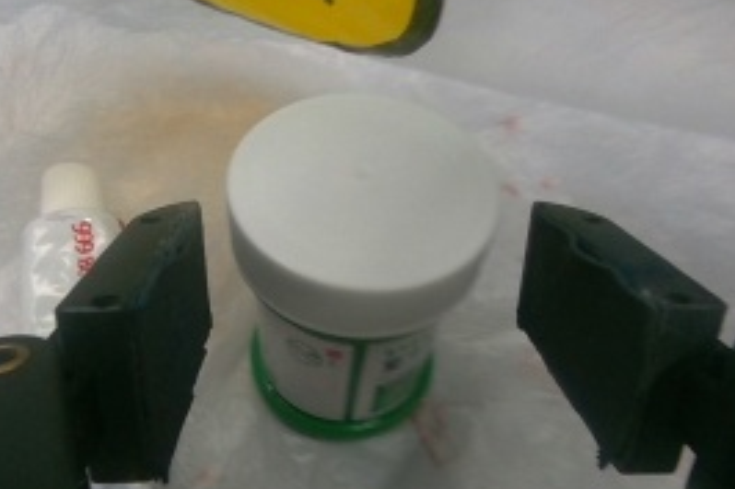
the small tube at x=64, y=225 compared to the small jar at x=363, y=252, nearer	the small jar
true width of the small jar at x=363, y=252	3.3 centimetres
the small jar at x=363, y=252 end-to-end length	6.3 centimetres
